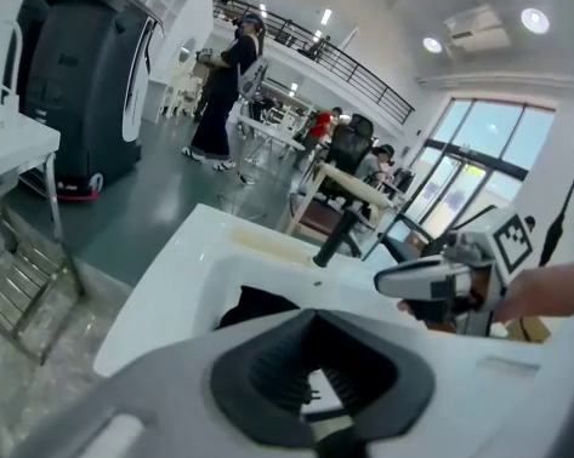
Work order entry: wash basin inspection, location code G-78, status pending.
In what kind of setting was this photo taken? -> A large indoor workspace
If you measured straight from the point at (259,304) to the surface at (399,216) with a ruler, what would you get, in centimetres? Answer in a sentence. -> Going straight from the point at (259,304) to the surface at (399,216) covers 107 cm.
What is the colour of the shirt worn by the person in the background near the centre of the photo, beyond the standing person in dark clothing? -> Red
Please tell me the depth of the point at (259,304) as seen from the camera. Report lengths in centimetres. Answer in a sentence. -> From where the picture was taken, the point at (259,304) is about 41 cm away.
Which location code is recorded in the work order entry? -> The recorded location code is G-78.
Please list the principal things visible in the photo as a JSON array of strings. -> ["white sink", "black faucet", "black gripper fingers", "handheld device with a black-and-white square marker", "dark cloth-like item", "people", "office chair", "large dark wheeled machine", "metal rack", "windows", "balcony railing", "ceiling lights"]
